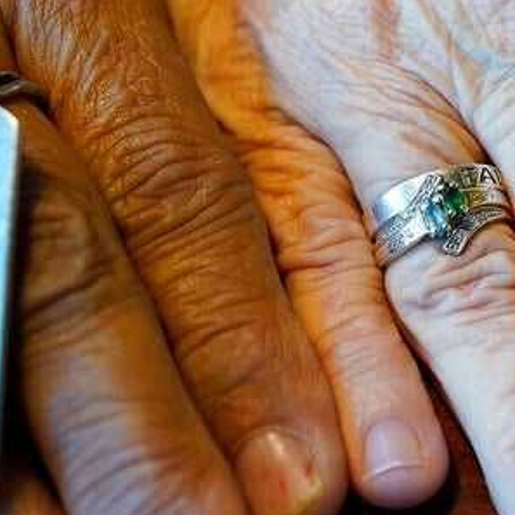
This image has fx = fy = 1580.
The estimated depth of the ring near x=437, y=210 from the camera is 21.3 cm.
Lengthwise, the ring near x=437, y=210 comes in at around 1.9 cm.
